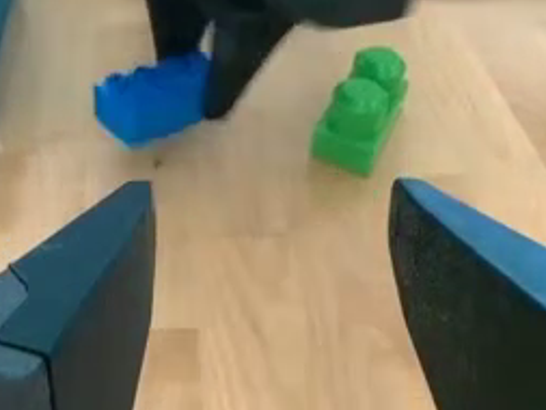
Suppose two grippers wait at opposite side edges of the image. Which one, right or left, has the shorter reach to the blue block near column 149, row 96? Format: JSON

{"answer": "left"}

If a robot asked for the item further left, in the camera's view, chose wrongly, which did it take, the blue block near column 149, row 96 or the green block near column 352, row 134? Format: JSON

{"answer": "the green block"}

